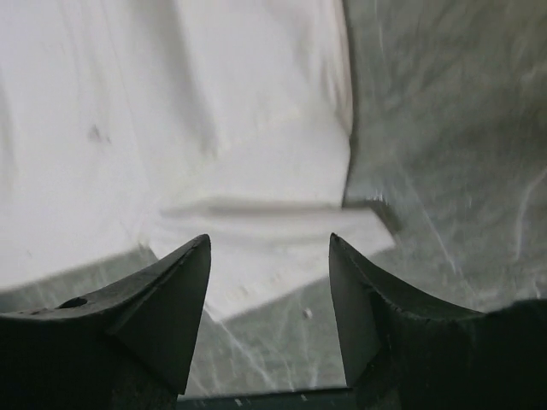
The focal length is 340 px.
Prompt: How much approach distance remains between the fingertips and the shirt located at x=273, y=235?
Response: 6.5 cm

